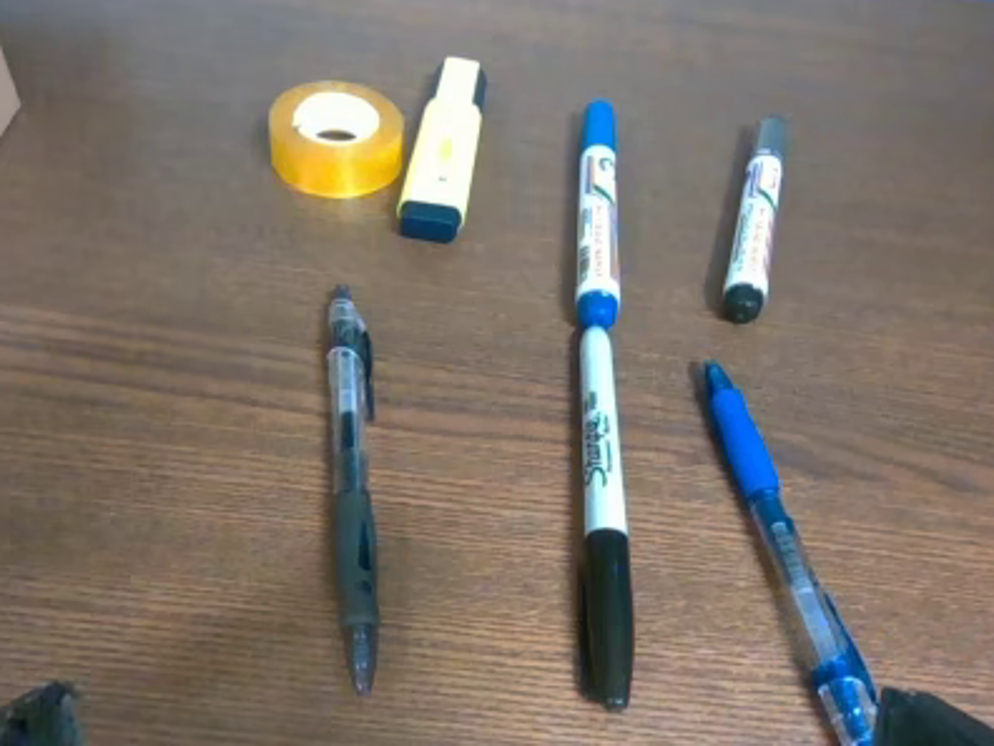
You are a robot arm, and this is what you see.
### Quick one, camera's view: which side of the blue pen at (839, 676) is closer to the gripper, left or right?
Left.

### If I widen the canvas only on the side opposite where the black pen at (350, 360) lies relative to the gripper, do I extend the right or left edge?
Right.

### From the camera's view, which side of the blue pen at (839, 676), right or left, is nearer to the gripper?
Left.

